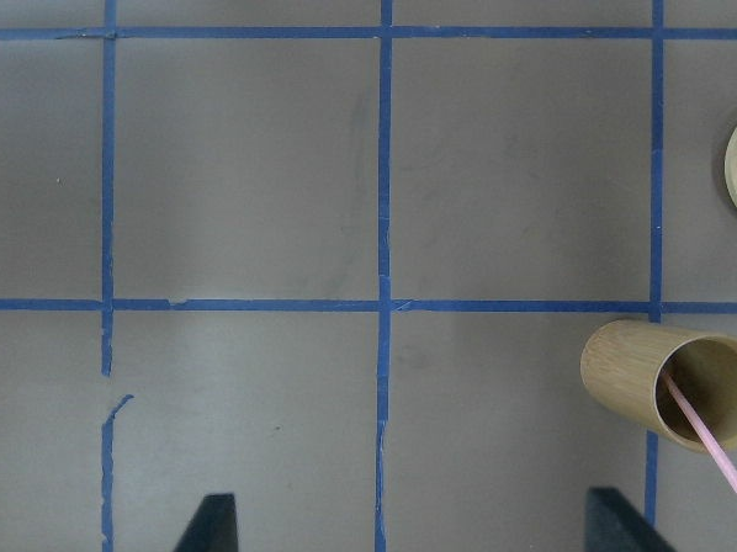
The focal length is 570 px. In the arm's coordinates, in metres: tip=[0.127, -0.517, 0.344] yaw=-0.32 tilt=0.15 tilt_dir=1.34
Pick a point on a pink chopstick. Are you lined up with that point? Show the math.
Pink chopstick: pixel (727, 468)
Where the gripper would land: (386, 377)
Error right in the picture ≈ 0.211 m
Error up in the picture ≈ -0.049 m
Picture right, in the arm's axes = (cos(yaw), sin(yaw)) = (cos(-0.32), sin(-0.32)) = (0.949, -0.315)
Picture up, in the arm's axes = (-sin(yaw), cos(yaw)) = (0.315, 0.949)
Move = error right × picture right + error up × picture up = 0.211 × (0.949, -0.315) + (-0.049) × (0.315, 0.949) = (0.185, -0.113) m
New position = tip + move = (0.127, -0.517) + (0.185, -0.113) = (0.312, -0.630) m
Distance to move = √(0.185² + (-0.113)²) = 0.217 m
Lined up (within 0.02 m)? 0.217 ≥ 0.02, so no
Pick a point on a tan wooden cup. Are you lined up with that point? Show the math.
Tan wooden cup: pixel (711, 366)
Where the gripper would land: (386, 377)
Error right in the picture ≈ 0.243 m
Error up in the picture ≈ 0.009 m
Picture right, in the arm's axes = (cos(yaw), sin(yaw)) = (cos(-0.32), sin(-0.32)) = (0.949, -0.315)
Picture up, in the arm's axes = (-sin(yaw), cos(yaw)) = (0.315, 0.949)
Move = error right × picture right + error up × picture up = 0.243 × (0.949, -0.315) + 0.009 × (0.315, 0.949) = (0.233, -0.068) m
New position = tip + move = (0.127, -0.517) + (0.233, -0.068) = (0.360, -0.585) m
Distance to move = √(0.233² + (-0.068)²) = 0.243 m
Lined up (within 0.02 m)? 0.243 ≥ 0.02, so no
